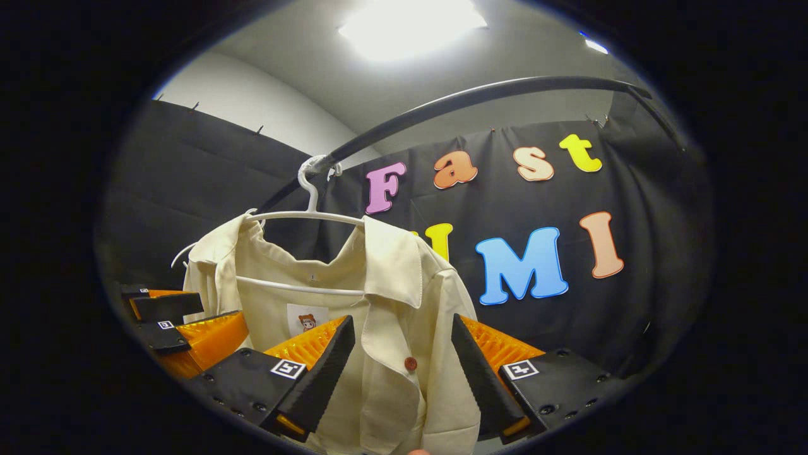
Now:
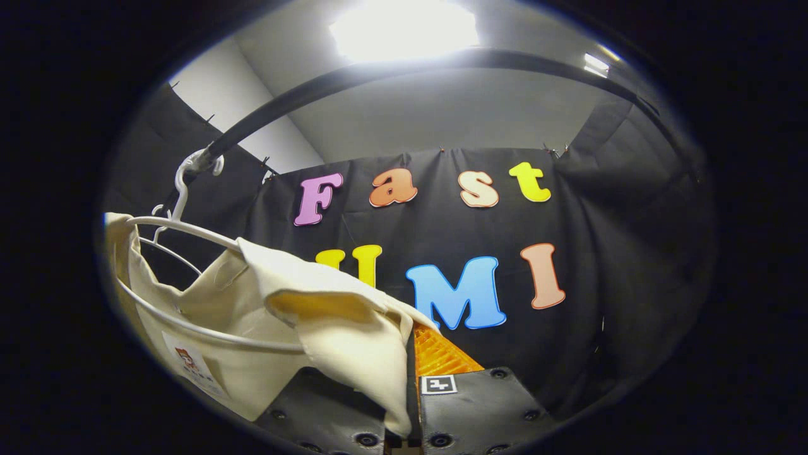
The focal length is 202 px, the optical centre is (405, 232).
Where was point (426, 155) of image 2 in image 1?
[479, 136]
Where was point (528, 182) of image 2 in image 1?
[579, 154]
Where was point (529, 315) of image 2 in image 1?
[591, 282]
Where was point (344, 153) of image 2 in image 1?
[399, 143]
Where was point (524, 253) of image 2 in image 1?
[583, 222]
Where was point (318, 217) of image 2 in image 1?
[388, 204]
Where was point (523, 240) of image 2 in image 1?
[581, 209]
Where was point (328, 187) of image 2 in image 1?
[393, 176]
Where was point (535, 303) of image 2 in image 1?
[595, 272]
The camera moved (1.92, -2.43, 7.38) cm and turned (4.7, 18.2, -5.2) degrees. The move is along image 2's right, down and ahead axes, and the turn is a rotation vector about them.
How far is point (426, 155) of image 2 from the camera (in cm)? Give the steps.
Same point in image 1: (479, 136)
Lens distortion: too large to triangulate
Depth ≈ 101.1 cm
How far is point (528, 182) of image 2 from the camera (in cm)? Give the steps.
Same point in image 1: (579, 154)
Lens distortion: too large to triangulate
Depth ≈ 81.8 cm
